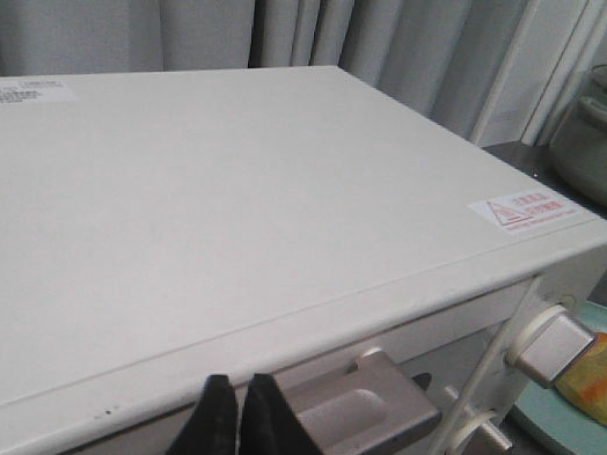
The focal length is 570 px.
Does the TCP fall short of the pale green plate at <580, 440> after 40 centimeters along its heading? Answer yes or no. No
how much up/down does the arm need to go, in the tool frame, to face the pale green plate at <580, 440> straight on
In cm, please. Down: 19.0 centimeters
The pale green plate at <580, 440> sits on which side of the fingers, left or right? Right
